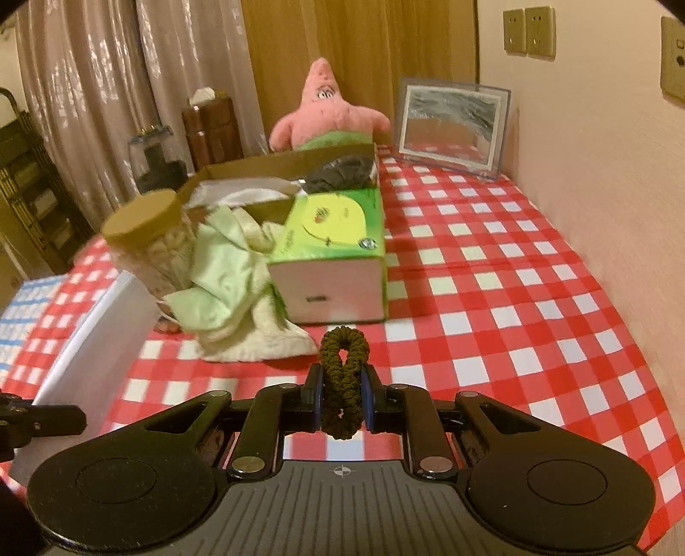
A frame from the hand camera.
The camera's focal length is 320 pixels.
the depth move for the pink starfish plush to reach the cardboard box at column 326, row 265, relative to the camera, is closer
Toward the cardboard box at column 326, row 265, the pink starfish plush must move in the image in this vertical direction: down.
